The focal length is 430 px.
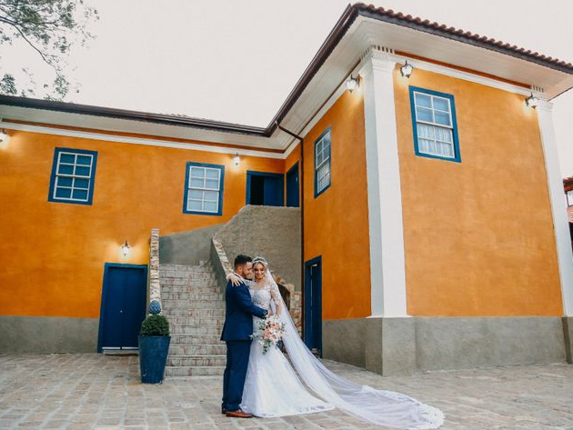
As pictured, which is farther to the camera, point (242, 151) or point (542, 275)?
point (242, 151)

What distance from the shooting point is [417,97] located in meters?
9.07

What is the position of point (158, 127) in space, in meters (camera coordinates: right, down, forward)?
(-3.77, -2.58, 12.75)

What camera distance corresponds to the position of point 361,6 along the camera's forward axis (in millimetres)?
7833

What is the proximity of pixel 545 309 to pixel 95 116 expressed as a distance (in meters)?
12.2

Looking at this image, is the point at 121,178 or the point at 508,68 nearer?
the point at 508,68

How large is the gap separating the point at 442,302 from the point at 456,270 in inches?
28.4

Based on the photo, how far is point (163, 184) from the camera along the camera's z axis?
12860mm

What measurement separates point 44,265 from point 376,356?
909 centimetres

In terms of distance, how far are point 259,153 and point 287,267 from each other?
422cm

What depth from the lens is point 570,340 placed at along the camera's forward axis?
8954 millimetres

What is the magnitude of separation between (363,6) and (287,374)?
646cm

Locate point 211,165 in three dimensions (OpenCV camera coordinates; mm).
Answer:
(-2333, -1555, 13420)

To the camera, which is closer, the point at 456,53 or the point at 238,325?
the point at 238,325

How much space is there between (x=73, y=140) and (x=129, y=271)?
4.13m

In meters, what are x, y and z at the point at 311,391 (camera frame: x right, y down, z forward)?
(0.32, 2.29, 5.59)

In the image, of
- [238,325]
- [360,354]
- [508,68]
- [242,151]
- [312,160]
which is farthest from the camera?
[242,151]

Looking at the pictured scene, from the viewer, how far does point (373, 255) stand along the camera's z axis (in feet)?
26.5

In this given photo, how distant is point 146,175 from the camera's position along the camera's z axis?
12.8 meters

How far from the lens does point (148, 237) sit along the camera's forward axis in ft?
40.7

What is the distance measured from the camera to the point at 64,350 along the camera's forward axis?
36.4ft

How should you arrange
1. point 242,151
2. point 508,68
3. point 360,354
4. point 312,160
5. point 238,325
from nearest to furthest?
point 238,325 < point 360,354 < point 508,68 < point 312,160 < point 242,151

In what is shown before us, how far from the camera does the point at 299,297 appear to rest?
37.6 feet
